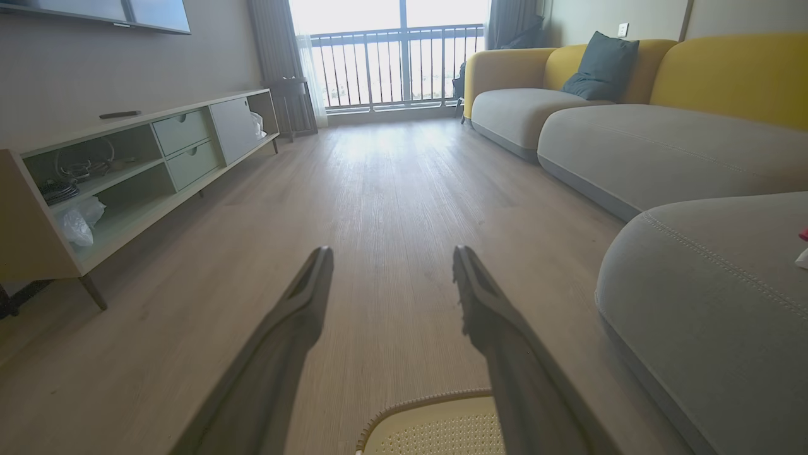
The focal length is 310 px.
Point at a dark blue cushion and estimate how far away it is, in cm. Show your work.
Position in the image: (598, 83)
Endpoints: (590, 100), (611, 38)
Apparent span = √((611 - 590)² + (100 - 38)²) = 65 px
Actual span ≈ 35.7 cm
Depth = focal length · actual span / apparent span = 310 · 35.7 / 65 = 170.3 cm
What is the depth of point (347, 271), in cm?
100.8
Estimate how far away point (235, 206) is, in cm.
155.4
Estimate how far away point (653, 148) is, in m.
0.947
